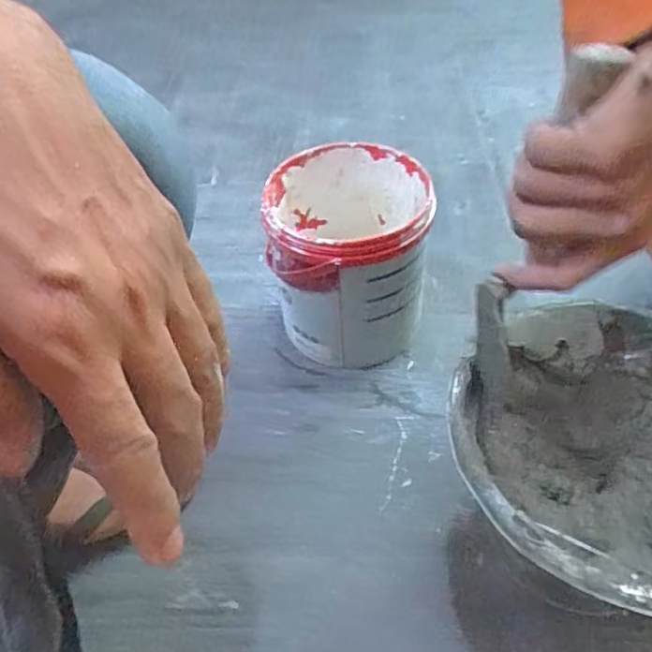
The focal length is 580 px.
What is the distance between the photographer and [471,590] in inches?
20.27

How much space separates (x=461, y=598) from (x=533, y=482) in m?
0.137

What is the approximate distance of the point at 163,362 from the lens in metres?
0.195

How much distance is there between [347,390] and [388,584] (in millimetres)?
218

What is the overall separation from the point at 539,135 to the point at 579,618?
40.4cm

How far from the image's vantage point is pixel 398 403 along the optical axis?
653mm

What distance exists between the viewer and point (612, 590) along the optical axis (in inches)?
13.59

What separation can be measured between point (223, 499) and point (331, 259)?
264 millimetres

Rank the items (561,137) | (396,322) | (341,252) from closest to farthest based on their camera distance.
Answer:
1. (561,137)
2. (341,252)
3. (396,322)

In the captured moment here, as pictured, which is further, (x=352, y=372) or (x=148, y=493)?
(x=352, y=372)

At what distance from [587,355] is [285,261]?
298mm

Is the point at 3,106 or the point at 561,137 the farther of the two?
the point at 561,137

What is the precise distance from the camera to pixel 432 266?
798 mm

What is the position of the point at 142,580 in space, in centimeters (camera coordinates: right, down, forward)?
(-16.9, 23.5, 53.9)

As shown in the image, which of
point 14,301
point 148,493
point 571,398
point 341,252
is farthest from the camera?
point 341,252

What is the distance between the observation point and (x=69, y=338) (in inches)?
6.65

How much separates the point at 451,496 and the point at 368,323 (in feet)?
0.642

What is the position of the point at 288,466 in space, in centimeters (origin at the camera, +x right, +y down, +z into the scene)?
(-3.9, 14.8, 61.1)

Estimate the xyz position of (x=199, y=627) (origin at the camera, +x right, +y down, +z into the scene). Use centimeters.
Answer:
(-11.0, 26.2, 50.7)

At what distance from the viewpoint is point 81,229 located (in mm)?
174

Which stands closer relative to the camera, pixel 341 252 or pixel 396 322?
pixel 341 252

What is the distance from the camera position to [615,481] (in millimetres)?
459

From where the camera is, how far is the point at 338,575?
532 mm
